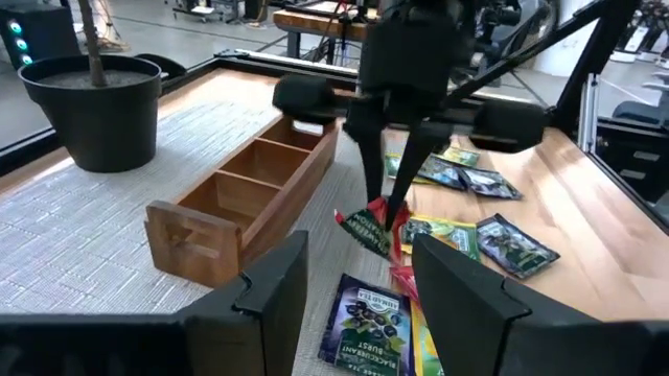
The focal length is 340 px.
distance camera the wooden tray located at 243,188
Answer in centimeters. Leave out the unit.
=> 30.7
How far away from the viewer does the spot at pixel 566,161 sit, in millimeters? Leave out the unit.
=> 554
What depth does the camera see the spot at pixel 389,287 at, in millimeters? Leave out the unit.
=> 284
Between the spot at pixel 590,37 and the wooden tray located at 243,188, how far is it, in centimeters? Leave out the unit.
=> 67.7
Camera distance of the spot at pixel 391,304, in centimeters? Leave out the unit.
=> 26.6
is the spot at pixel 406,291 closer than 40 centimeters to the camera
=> yes
